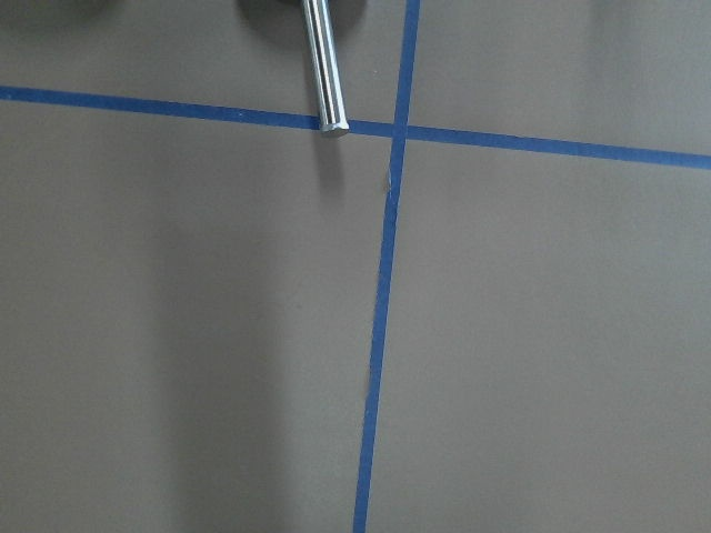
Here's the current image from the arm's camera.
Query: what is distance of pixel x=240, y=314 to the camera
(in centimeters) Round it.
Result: Close to 39 cm.
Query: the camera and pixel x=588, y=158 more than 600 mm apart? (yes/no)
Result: No
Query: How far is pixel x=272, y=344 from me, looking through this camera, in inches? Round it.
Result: 15 in or so.
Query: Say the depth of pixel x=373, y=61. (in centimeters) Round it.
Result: I'd say 38 cm.
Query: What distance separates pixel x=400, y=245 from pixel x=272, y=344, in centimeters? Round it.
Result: They're about 12 cm apart.
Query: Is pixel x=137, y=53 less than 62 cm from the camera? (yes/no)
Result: Yes
